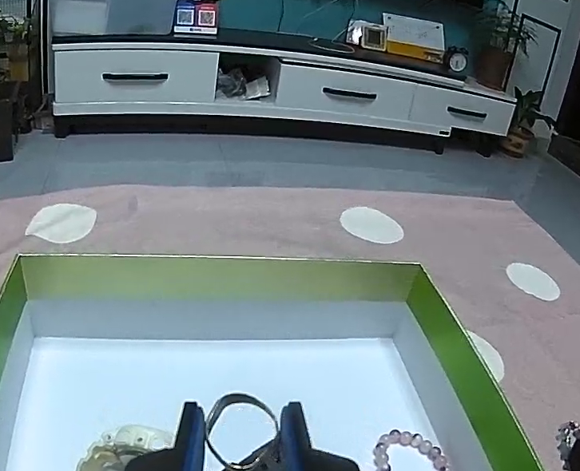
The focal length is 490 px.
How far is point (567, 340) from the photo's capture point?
423mm

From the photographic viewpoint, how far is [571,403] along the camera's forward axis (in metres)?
0.349

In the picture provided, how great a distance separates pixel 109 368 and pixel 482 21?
2.500m

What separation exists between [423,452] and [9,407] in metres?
0.257

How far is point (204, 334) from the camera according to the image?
33.5cm

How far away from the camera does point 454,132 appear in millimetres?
2337

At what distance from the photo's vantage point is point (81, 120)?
173.0 cm

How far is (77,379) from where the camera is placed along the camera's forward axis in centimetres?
28.6

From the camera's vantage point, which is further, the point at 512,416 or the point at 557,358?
the point at 557,358

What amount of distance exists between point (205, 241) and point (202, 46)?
141.6 cm

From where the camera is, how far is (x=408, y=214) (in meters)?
0.578

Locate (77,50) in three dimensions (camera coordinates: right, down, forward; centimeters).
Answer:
(-72.6, -67.3, 153.0)

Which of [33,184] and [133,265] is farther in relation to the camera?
[33,184]

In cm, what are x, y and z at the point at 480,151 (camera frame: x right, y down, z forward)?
(98.5, -44.9, 238.4)

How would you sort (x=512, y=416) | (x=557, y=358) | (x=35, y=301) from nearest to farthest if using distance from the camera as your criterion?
(x=512, y=416), (x=35, y=301), (x=557, y=358)

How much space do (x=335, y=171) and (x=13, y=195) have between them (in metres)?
1.128

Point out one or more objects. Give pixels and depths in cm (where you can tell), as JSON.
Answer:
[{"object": "green box", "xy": [469, 384], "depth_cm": 27.3}, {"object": "cream watch", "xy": [113, 465]}, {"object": "thin metal bangle", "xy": [240, 425]}]

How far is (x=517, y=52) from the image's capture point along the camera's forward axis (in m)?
2.334
